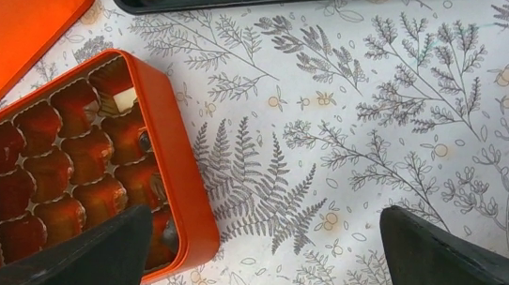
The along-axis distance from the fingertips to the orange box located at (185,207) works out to 8.8 centimeters.
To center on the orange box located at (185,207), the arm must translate left.
